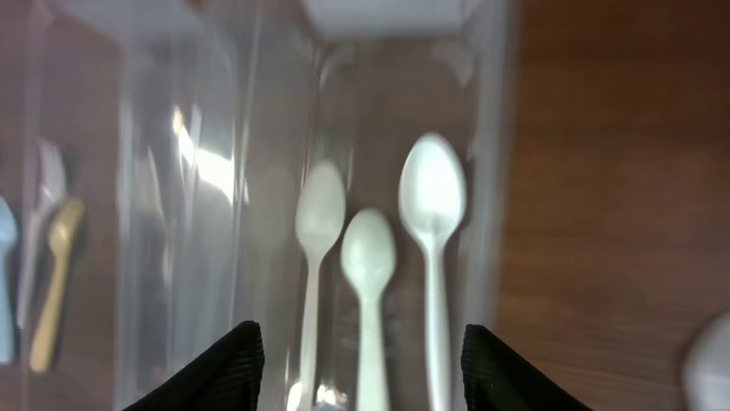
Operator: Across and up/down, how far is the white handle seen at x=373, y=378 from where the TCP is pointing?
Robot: 0.7 cm to the right, 13.3 cm down
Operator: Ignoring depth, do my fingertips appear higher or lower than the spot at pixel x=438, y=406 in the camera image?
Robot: higher
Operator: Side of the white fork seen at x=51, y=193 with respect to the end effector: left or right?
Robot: left
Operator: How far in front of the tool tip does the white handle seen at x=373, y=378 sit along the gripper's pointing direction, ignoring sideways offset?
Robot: approx. 10.1 cm
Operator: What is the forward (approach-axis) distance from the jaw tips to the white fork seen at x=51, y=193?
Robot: approx. 23.8 cm
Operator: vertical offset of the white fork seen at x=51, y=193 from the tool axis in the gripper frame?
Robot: 6.0 cm down
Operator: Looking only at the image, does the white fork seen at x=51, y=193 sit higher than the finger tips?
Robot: yes
